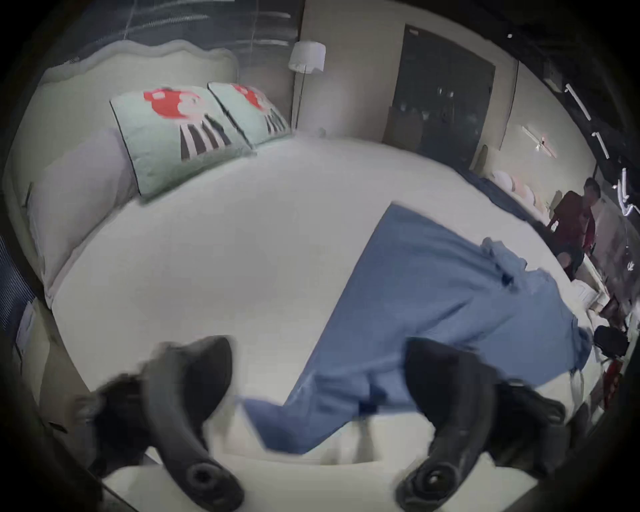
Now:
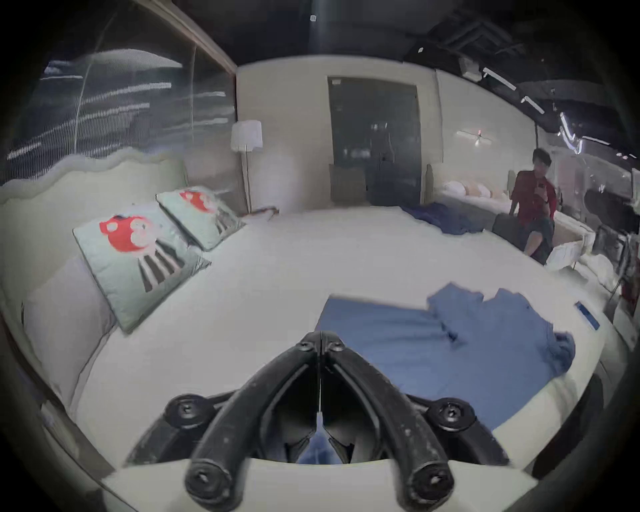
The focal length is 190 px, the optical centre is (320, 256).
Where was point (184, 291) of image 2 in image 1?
[223, 169]
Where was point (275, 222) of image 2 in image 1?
[327, 139]
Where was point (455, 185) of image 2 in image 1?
[505, 176]
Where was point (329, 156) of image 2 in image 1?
[388, 100]
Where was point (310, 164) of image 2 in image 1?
[367, 103]
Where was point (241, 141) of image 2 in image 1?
[301, 60]
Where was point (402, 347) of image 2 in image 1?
[464, 267]
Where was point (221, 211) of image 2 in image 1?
[273, 113]
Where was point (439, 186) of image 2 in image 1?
[489, 170]
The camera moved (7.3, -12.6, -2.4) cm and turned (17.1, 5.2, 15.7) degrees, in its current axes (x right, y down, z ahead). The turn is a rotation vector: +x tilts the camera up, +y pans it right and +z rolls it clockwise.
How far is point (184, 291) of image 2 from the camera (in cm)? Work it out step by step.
In image 1: (223, 169)
Lens distortion: too large to triangulate
Estimated depth ≈ 48.3 cm
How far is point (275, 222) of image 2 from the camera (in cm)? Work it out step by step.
In image 1: (327, 139)
Lens distortion: too large to triangulate
Estimated depth ≈ 110.1 cm
